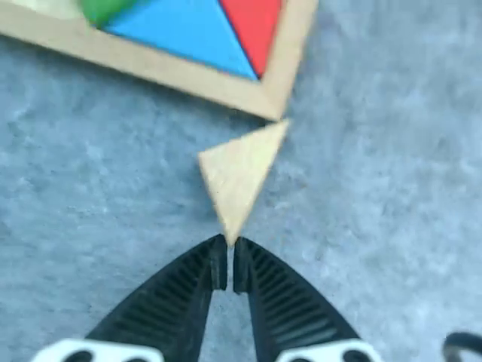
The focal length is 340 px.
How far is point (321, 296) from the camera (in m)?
0.095
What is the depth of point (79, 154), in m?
0.124
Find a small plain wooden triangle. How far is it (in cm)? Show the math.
Pixel: (239, 175)
Edge pixels: (198, 154), (262, 184)
Size in pixels = √((262 - 198)² + (184 - 154)²) = 71 px
Physical size ≈ 2.3 cm
Distance = focal length · physical size / size in pixels = 340 · 2.3 / 71 = 11.0 cm
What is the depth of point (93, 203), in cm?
13.1
